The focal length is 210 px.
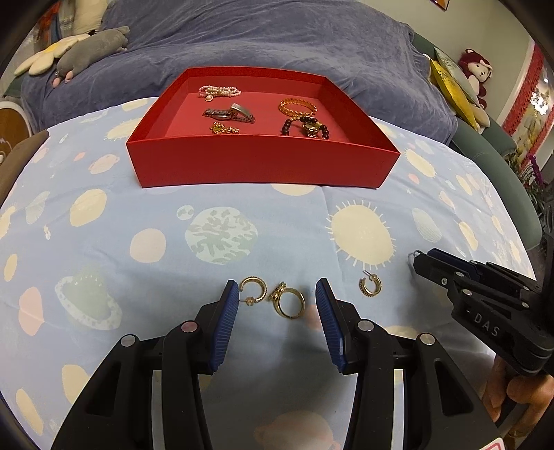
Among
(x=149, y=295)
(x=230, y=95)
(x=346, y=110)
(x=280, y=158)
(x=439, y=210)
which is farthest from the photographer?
(x=230, y=95)

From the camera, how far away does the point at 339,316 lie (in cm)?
8.6

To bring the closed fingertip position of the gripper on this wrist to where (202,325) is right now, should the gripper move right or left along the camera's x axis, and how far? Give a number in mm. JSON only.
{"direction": "left", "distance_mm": 32}

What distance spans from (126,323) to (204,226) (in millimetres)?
91

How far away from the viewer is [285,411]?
93mm

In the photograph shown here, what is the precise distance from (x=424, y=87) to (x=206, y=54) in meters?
1.141

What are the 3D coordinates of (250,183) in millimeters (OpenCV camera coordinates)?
(-25, -44, 186)

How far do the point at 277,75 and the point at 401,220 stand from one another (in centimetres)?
29.9

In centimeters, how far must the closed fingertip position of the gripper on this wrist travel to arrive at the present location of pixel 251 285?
1.7

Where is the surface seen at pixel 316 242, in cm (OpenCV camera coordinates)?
(3.0, 0.7, 16.4)

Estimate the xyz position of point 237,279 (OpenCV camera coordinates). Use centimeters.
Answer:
(-2.6, 3.0, 13.6)

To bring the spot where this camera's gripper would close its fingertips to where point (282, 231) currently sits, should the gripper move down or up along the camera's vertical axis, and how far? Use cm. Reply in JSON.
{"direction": "up", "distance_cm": 3.6}

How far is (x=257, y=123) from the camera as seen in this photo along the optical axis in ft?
0.822

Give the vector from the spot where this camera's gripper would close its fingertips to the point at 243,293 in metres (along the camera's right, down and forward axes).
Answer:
(-0.022, 0.004, 0.001)

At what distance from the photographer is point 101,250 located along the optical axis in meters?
0.123

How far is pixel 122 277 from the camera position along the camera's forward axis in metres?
0.118

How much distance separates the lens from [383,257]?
0.168 metres

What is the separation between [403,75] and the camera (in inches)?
31.35

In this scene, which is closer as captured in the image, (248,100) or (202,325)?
(202,325)

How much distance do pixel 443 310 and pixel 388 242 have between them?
0.088 m

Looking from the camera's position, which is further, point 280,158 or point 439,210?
point 439,210

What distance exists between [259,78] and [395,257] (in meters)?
0.336

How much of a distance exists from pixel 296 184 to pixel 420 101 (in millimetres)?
1019

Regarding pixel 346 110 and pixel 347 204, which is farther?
pixel 346 110

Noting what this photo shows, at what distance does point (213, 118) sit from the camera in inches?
9.59

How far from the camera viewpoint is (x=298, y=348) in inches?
4.61

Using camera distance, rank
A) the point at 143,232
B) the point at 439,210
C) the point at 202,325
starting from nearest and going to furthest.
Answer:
the point at 202,325 < the point at 143,232 < the point at 439,210
